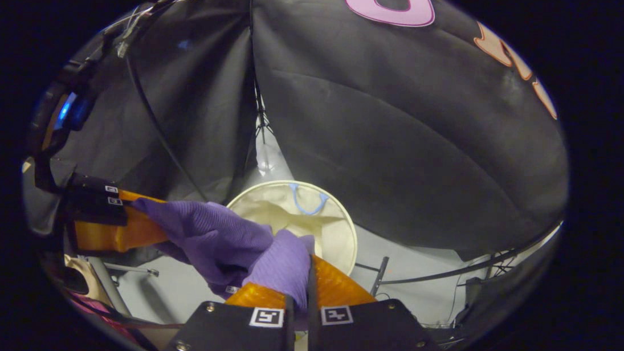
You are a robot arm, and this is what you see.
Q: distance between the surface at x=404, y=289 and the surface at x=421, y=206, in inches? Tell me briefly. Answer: The straight-line distance between the surface at x=404, y=289 and the surface at x=421, y=206 is 20.0 in.
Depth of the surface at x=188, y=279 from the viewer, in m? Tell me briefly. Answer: From where the picture was taken, the surface at x=188, y=279 is about 0.622 m away.
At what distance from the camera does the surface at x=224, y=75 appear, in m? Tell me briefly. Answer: The surface at x=224, y=75 is at a depth of 0.467 m.
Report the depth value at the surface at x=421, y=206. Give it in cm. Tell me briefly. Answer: The surface at x=421, y=206 lies at roughly 55.7 cm from the camera.
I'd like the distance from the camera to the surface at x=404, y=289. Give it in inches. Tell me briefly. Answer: The surface at x=404, y=289 sits 25.1 in from the camera.
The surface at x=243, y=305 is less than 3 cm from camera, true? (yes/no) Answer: No
